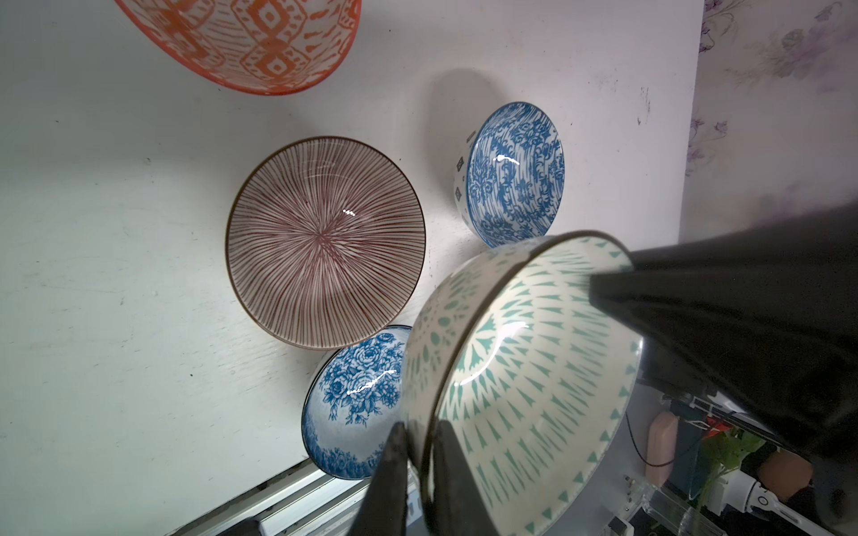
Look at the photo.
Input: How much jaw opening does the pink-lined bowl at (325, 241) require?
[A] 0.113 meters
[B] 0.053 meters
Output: A
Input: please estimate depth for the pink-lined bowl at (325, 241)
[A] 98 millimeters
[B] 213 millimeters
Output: B
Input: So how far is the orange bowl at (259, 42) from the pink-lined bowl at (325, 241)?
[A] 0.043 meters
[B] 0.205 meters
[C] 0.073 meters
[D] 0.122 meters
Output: D
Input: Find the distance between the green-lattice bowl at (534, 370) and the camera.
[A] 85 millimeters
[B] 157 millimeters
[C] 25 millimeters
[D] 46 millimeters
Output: B
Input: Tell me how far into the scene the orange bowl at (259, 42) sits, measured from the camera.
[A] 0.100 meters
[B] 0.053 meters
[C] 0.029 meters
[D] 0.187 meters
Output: D
